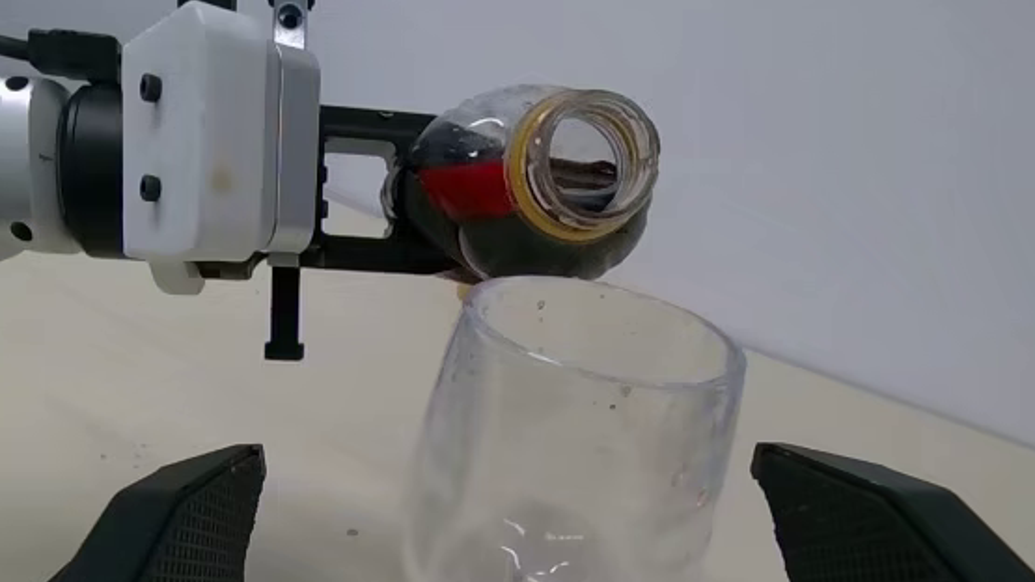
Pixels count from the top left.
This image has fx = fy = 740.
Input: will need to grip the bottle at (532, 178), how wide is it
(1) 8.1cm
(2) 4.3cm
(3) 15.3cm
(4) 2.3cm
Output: (2)
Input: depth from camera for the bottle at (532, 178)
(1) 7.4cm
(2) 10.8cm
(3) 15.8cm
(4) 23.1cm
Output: (3)
